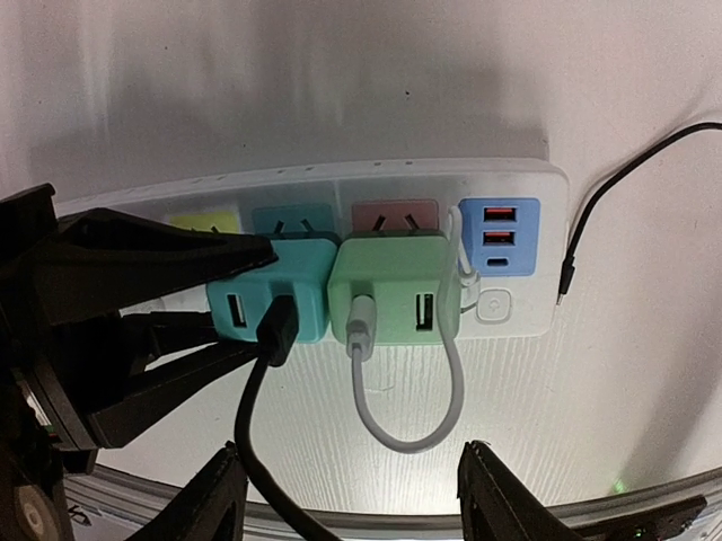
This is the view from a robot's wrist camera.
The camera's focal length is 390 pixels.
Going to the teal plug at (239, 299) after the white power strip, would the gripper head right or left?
left
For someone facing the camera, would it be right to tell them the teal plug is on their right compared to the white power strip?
yes
